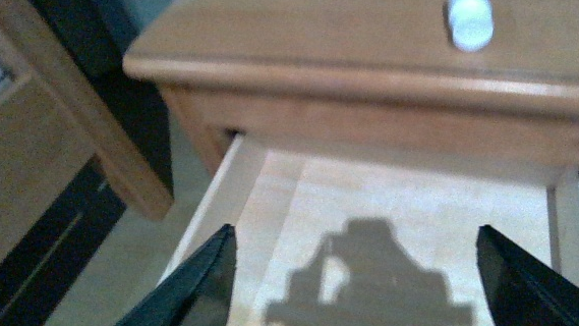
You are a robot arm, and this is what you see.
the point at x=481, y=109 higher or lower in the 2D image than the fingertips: higher
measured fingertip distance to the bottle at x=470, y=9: 24 cm
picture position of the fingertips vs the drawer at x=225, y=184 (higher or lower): lower
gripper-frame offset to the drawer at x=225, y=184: 11 cm to the left, 18 cm down and 28 cm forward
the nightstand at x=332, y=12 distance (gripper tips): 29 cm
